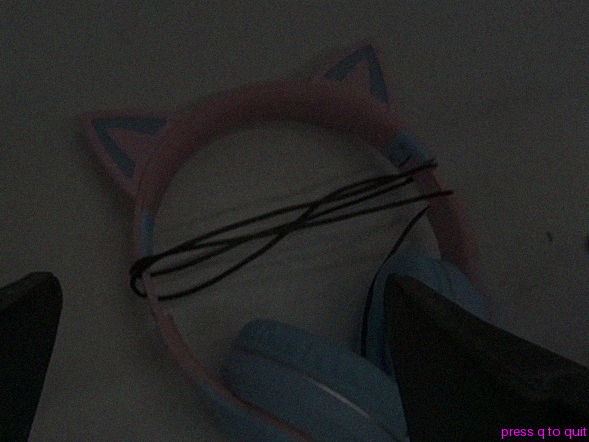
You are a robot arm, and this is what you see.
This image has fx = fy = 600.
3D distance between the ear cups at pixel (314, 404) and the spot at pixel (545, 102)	28.4 cm.
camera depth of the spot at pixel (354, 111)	33.1 cm.
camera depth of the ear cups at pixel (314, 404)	24.1 cm.
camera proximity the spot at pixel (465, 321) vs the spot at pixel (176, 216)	The spot at pixel (465, 321).
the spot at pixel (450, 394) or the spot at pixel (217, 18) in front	The spot at pixel (450, 394).
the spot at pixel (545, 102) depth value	41.7 cm.
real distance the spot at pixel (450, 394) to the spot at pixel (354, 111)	24.5 cm.
